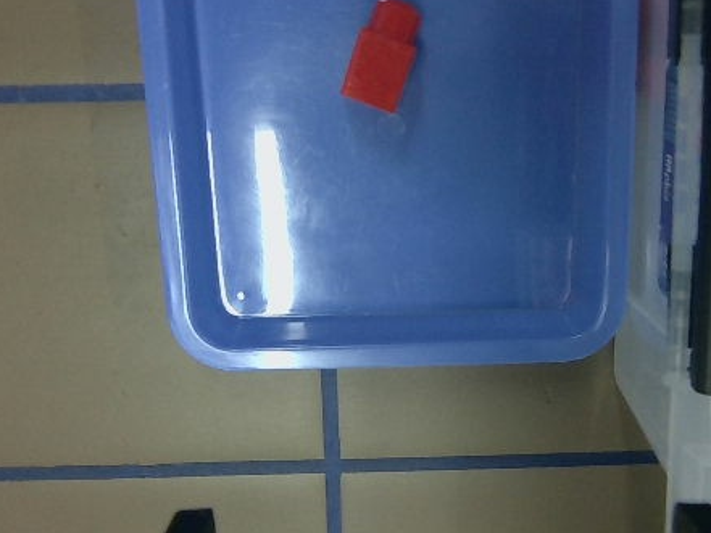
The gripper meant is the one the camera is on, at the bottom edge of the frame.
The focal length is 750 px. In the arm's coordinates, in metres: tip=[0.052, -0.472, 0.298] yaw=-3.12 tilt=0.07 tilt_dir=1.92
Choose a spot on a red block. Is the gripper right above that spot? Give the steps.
Red block: at (386, 52)
Where the gripper would land: (394, 264)
Gap right in the image ≈ -0.002 m
Gap up in the image ≈ 0.121 m
Image right, in the arm's axes = (cos(yaw), sin(yaw)) = (cos(-3.12), sin(-3.12)) = (-1.000, -0.022)
Image up, in the arm's axes = (-sin(yaw), cos(yaw)) = (0.022, -1.000)
Move = gap right · image right + gap up · image up = -0.002 · (-1.000, -0.022) + 0.121 · (0.022, -1.000) = (0.005, -0.121) m
Goal = tip + move = (0.052, -0.472) + (0.005, -0.121) = (0.057, -0.593) m
Length of the move = √(0.005² + (-0.121)²) = 0.121 m
Lined up (within 0.02 m)? 0.121 ≥ 0.02, so no
